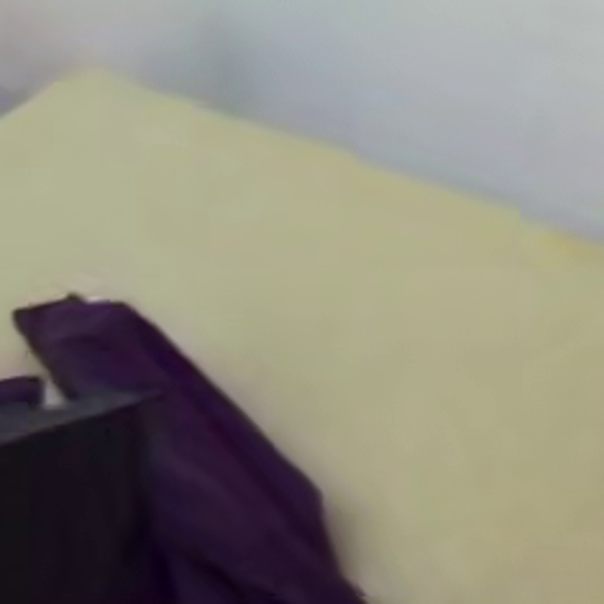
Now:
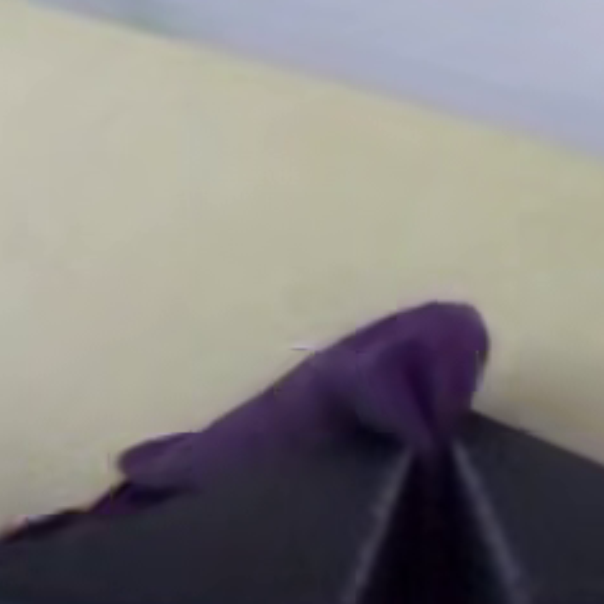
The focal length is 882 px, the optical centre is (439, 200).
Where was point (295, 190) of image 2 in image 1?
[358, 212]
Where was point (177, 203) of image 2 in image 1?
[279, 213]
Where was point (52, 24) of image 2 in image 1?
[183, 103]
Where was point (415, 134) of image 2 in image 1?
[437, 189]
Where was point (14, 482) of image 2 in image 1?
hidden
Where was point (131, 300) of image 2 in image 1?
[246, 261]
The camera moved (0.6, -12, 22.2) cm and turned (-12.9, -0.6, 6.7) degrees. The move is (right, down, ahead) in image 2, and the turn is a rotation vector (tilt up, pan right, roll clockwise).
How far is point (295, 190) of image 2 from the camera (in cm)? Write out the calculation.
Match in image 1: (358, 212)
Lens distortion: small
Corrected for the turn = (358, 212) rotated by (12.9, 0.6, -6.7) degrees = (356, 20)
Parallax in y = 20 − 190 = -170 px
Pixels from centre = 20 − 200 = -180 px
Depth = (focal length × move down − pixels from centre × move ahead) / parallax = (882 × (-12) − (-180) × 22.2) / (-170) = (-10584 − (-3996)) / (-170) = -6588 / (-170) = 38.8 cm
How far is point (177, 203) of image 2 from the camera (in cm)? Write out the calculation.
Match in image 1: (279, 213)
Lens distortion: too large to triangulate
Depth ≈ 39.9 cm
